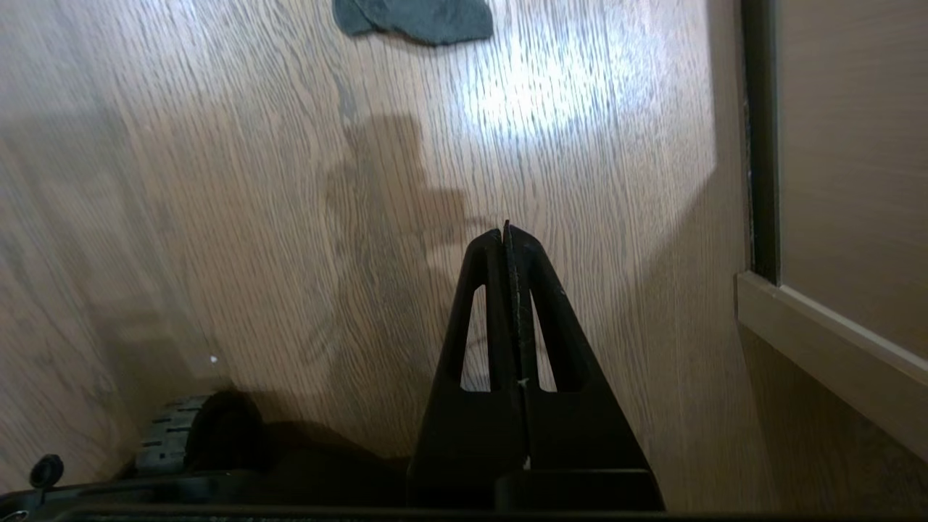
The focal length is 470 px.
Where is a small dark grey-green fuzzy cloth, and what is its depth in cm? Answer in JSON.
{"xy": [439, 22], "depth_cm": 41.5}
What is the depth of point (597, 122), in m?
0.474
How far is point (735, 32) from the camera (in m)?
0.450
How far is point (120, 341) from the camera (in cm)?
54.8
